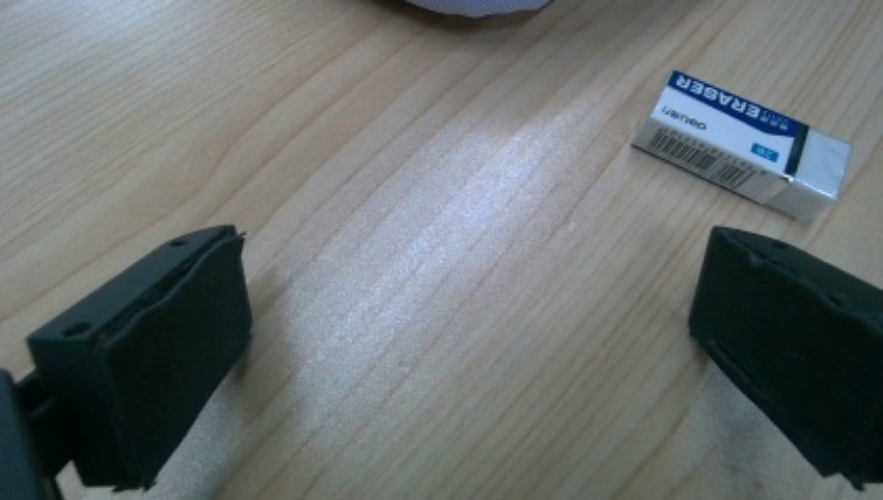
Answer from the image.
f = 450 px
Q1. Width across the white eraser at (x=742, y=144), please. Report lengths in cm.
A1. 2.0cm, roughly.

